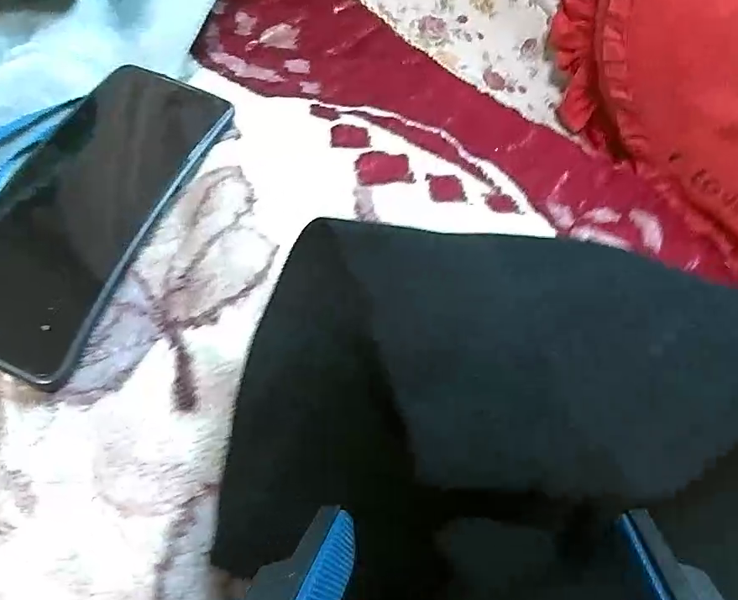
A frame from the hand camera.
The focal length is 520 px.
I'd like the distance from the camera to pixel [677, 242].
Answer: ~27.6 cm
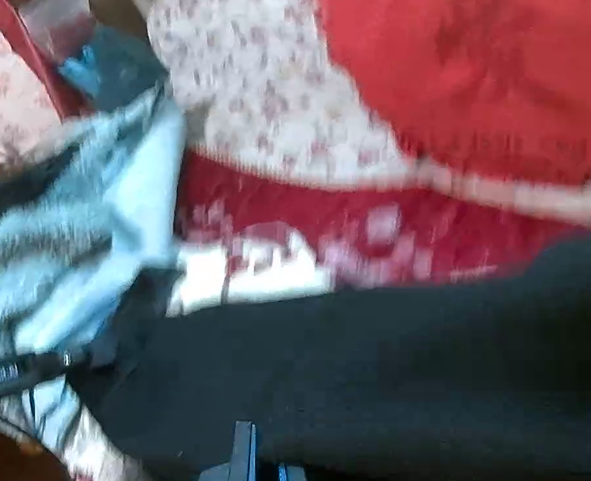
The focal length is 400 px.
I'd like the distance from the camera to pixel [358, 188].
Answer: ~40.0 cm
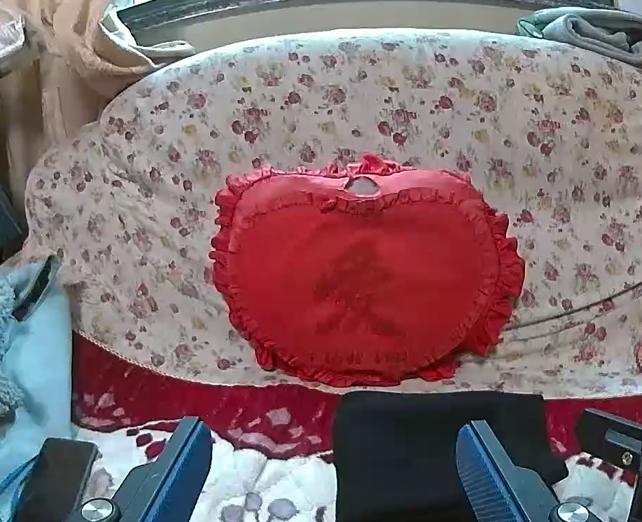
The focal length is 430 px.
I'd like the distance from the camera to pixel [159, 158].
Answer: ~76.0 cm
